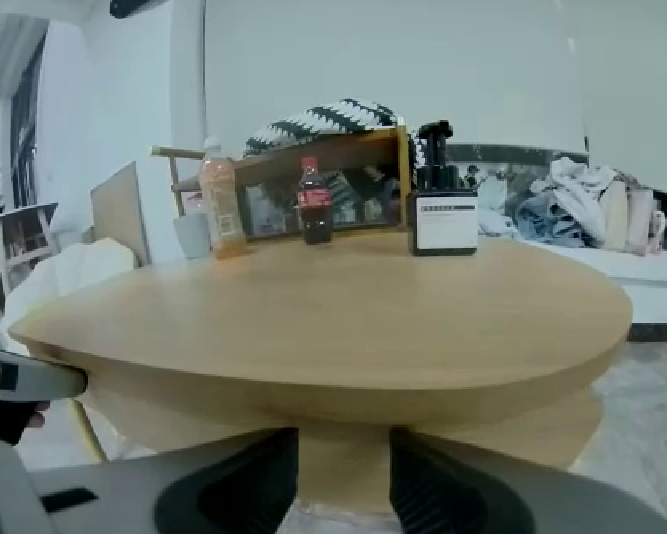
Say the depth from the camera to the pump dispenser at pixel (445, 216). Around 22.9cm.
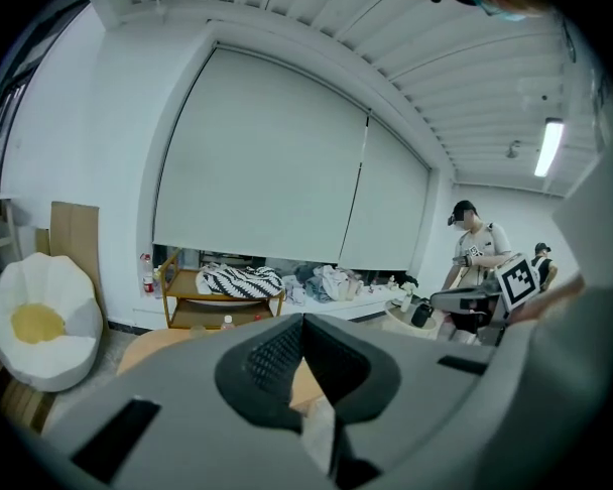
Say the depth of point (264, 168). Around 109.6cm.
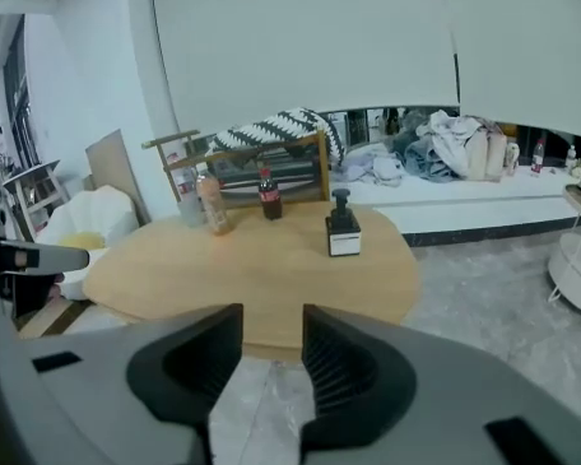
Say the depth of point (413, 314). Around 71.7cm.
